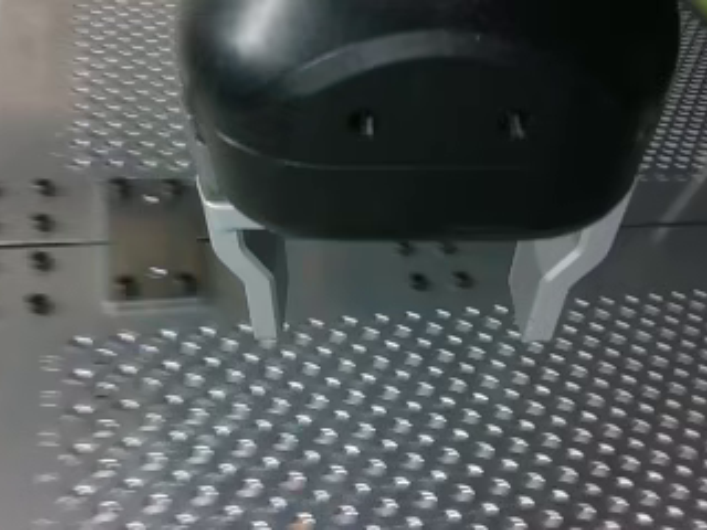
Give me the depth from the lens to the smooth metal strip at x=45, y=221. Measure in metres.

Depth: 0.380 m.

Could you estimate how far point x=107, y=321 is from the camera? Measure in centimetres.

34.3 cm, roughly.

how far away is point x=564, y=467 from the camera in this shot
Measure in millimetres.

343 mm.

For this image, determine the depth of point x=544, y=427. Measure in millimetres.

Roughly 357 mm from the viewpoint.

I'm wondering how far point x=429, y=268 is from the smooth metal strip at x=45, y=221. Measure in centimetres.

approx 22.7 cm

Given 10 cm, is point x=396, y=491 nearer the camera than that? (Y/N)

N

